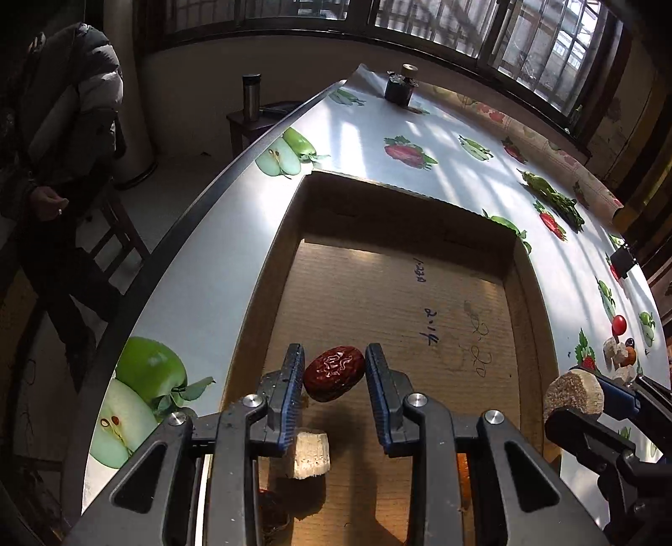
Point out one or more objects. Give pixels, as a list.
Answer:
- chair [113,230]

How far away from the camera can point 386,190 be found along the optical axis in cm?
18.3

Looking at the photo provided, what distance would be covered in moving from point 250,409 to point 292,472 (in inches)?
1.74

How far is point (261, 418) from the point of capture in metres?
0.070

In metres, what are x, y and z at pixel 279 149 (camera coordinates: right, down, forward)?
(-0.053, -0.127, 0.218)

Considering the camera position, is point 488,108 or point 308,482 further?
point 488,108

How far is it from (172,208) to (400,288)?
134.4 cm

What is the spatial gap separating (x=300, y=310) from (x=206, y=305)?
58 millimetres

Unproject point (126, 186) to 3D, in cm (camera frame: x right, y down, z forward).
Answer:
(-129.9, -60.4, 113.5)

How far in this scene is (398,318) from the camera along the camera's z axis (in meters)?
0.163

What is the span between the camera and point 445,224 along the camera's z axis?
19.6cm

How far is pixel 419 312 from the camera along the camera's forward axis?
0.168m

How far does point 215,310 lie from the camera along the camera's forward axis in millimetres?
144

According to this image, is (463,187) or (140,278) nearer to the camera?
(140,278)

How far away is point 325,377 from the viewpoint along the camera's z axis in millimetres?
106

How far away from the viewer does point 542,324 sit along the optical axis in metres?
0.147

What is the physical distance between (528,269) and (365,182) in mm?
153

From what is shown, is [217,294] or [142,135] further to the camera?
[142,135]
